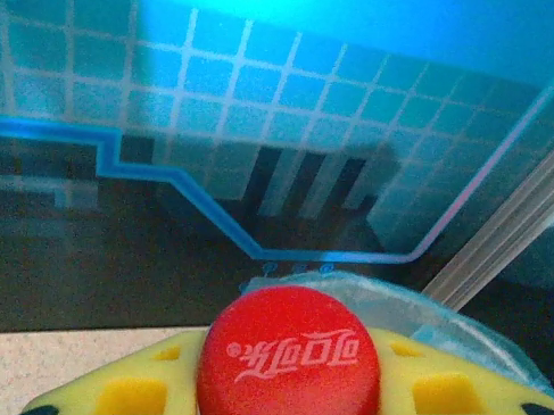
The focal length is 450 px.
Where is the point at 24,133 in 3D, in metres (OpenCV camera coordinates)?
(-0.188, -0.055, 0.327)

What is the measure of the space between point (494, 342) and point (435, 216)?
0.723ft

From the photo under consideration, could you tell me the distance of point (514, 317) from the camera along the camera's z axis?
1.745ft

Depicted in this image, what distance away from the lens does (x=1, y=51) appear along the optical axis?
0.924 ft

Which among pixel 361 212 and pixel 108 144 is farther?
pixel 361 212

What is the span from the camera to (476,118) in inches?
15.97

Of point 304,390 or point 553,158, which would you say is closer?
point 304,390

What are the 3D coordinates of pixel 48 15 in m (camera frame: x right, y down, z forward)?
(-0.142, -0.120, 0.271)

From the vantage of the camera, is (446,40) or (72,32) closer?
(72,32)

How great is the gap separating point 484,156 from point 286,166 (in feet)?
0.675

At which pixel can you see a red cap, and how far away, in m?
(288, 368), 0.075 m

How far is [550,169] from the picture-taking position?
0.459m

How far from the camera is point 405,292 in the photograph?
326 mm

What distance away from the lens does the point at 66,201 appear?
38.3 cm

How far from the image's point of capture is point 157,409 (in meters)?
0.068

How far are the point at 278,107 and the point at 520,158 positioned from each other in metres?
0.275

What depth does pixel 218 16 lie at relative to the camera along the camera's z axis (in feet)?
0.961

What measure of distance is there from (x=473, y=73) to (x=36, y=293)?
18.49 inches
